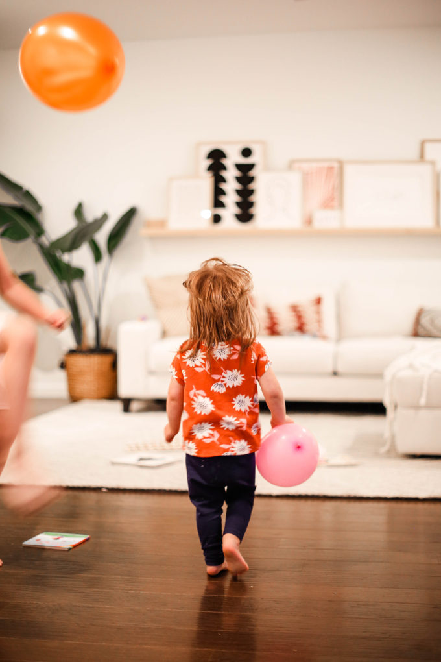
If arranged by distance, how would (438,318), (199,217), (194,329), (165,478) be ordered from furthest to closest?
(199,217) → (438,318) → (165,478) → (194,329)

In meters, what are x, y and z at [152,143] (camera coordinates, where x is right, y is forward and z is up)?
(-0.52, 4.81, 1.44)

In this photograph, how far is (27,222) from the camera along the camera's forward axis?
4.50 metres

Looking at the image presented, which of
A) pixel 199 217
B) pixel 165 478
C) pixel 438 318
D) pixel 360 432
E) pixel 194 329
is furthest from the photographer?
pixel 199 217

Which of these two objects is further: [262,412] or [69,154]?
[69,154]

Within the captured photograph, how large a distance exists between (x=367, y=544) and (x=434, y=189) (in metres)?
3.36

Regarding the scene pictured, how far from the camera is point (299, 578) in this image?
153cm

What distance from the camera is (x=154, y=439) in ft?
10.3

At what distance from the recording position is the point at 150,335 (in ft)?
13.0

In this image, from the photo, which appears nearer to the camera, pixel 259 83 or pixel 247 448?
pixel 247 448

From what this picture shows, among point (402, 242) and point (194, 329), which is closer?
point (194, 329)

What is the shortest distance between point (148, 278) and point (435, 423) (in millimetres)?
2373

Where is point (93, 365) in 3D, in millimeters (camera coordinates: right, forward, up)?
(-895, 4398, -244)

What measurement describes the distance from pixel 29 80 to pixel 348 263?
3.26 meters

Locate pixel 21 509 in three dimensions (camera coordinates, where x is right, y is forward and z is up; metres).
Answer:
(-0.52, 1.62, -0.46)

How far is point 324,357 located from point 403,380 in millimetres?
1050

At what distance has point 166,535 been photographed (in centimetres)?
183

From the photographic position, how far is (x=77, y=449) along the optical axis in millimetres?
2904

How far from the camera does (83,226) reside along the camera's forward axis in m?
4.28

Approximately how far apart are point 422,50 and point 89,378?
132 inches

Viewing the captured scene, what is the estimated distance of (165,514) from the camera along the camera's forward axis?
2025 millimetres

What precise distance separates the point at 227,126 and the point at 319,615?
4022 mm

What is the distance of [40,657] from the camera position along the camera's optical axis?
1166mm
